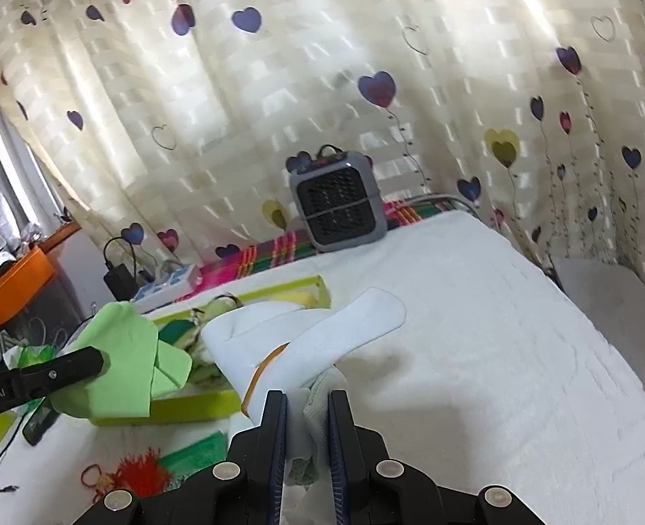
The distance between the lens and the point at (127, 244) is 610mm.
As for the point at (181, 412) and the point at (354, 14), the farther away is the point at (354, 14).
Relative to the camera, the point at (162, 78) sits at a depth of 530mm.
